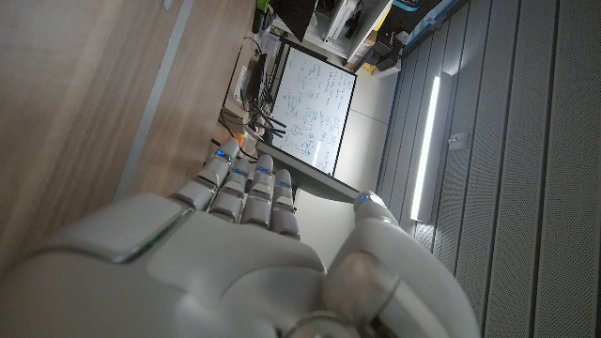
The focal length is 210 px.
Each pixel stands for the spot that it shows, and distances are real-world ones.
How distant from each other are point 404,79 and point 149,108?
2.890m

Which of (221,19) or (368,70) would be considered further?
(368,70)

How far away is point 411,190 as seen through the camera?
193.3 centimetres

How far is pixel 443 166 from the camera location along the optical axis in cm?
169.2

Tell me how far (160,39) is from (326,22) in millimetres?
2464

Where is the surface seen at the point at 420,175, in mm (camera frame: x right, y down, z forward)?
(1021, 8, 1717)

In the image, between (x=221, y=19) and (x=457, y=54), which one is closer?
(x=221, y=19)

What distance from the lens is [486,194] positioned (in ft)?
4.388

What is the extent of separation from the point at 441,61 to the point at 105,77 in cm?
260.7

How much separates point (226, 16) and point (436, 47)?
2.578m

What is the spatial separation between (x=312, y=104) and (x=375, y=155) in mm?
974

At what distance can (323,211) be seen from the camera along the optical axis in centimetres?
238.3

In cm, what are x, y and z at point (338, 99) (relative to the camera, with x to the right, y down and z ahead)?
(44.2, -72.9, 218.6)

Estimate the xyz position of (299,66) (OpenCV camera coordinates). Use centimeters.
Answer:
(2.7, -101.8, 212.3)

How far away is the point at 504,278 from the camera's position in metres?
1.139

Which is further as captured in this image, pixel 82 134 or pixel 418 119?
pixel 418 119

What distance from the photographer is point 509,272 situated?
1.127m

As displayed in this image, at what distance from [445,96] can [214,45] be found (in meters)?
2.084

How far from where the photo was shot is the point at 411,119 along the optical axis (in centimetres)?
218.8

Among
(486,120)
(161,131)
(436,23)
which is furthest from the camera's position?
(436,23)

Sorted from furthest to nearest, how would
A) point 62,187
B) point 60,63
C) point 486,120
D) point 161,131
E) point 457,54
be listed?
1. point 457,54
2. point 486,120
3. point 161,131
4. point 62,187
5. point 60,63

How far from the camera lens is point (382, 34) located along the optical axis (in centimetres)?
206.7

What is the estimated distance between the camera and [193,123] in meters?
0.333
